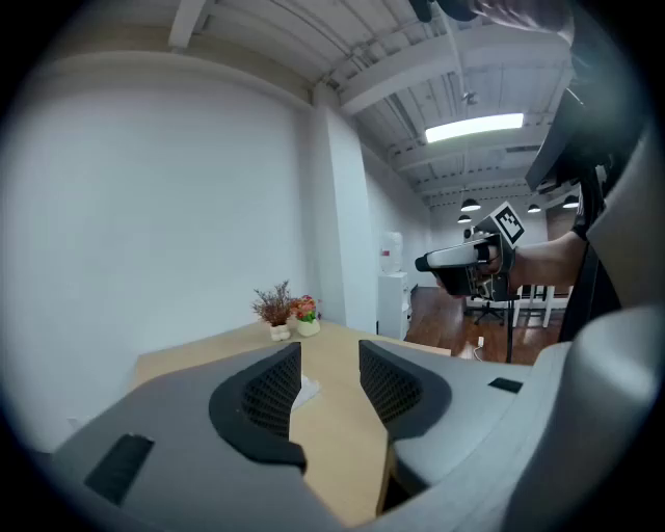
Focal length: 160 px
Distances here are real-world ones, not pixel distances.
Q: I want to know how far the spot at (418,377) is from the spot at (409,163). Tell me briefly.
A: Roughly 148.8 in in a straight line.
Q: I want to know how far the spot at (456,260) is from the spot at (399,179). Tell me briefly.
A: Roughly 166.6 in in a straight line.
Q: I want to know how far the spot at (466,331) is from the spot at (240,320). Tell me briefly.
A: Roughly 108.2 in in a straight line.
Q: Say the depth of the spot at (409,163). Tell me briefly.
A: Close to 108.4 in.
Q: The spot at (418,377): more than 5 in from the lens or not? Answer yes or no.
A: no
